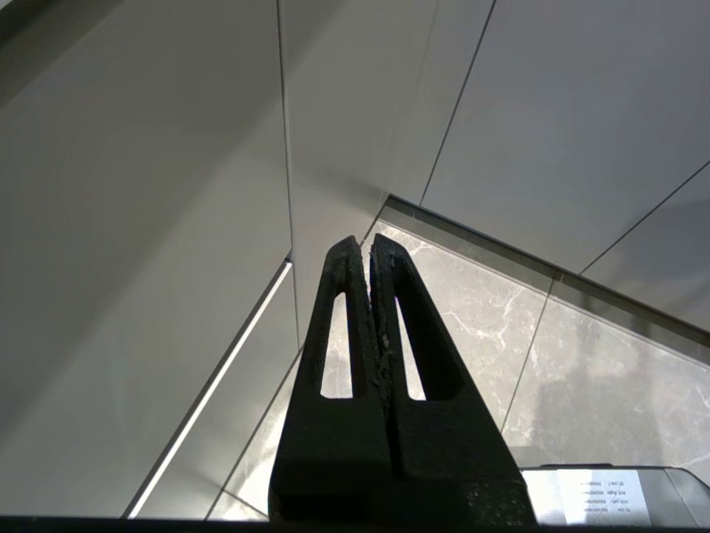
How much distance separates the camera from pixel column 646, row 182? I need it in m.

0.693 m

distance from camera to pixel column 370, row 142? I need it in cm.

60.1 cm

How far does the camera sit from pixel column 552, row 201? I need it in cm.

80.0 cm

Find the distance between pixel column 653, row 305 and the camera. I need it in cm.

90.1 cm

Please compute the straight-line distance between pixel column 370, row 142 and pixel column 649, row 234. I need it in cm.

47.5 cm

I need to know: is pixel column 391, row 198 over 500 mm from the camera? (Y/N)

Y

